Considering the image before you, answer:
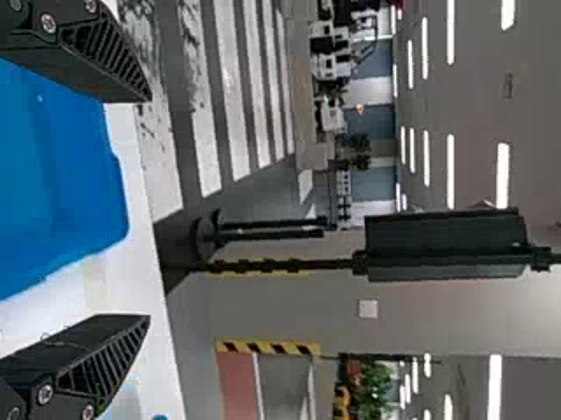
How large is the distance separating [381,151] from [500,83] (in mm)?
8493

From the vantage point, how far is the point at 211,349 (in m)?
2.840

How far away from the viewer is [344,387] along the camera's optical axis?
10168 mm

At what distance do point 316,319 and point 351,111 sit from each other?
35.703 ft

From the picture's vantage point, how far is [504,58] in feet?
12.994

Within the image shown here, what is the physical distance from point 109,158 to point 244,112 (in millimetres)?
3527

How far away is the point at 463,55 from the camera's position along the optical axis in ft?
17.703

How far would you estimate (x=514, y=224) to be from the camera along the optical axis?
1.682 m

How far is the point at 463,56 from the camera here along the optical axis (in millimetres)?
5401

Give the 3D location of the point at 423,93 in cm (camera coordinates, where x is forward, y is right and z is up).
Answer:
(831.1, 317.3, 258.8)

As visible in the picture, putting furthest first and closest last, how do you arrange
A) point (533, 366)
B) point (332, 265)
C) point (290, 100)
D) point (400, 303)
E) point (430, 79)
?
point (430, 79) > point (290, 100) > point (533, 366) > point (400, 303) > point (332, 265)

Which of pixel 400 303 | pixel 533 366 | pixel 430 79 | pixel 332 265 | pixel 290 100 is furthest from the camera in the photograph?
pixel 430 79

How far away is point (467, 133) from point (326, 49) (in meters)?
4.683

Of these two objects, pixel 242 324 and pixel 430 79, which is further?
pixel 430 79

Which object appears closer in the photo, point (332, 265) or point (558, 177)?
point (332, 265)

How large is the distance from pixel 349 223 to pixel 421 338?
10.333m

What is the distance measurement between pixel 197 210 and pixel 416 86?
25.928 feet

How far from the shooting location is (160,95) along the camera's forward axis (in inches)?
90.29

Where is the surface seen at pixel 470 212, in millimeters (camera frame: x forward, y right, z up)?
(1755, 893, -13)

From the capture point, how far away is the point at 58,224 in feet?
1.729

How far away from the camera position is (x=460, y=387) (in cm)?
590.1

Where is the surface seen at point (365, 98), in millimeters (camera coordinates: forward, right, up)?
(12267, 2775, 3628)

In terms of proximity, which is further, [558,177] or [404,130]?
[404,130]
